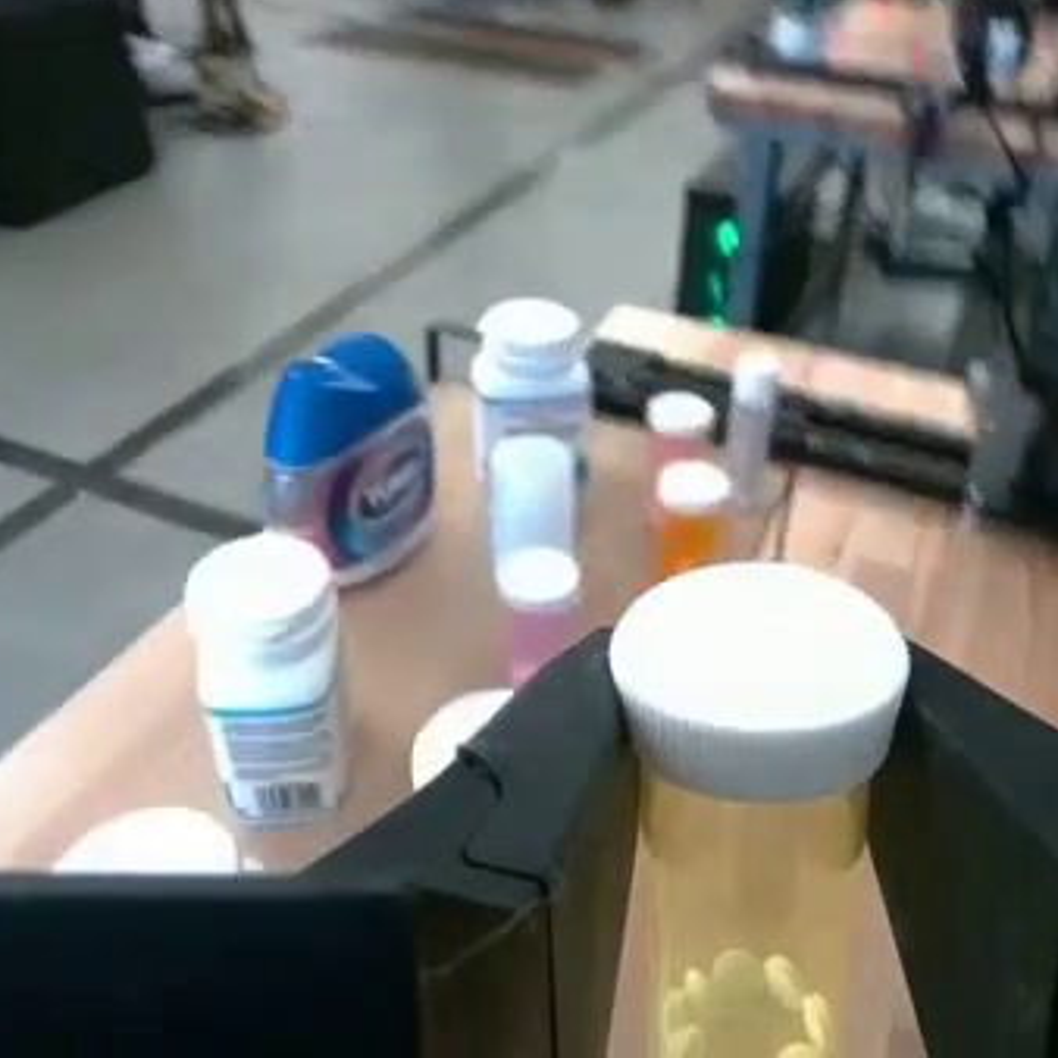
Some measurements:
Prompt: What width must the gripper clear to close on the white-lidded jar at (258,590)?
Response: It measures about 0.038 metres.

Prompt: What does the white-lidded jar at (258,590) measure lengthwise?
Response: close to 0.092 metres

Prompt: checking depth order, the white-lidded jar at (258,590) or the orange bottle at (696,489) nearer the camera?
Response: Closer: the white-lidded jar

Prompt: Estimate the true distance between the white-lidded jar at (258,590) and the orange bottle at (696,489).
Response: Somewhere around 0.161 metres.

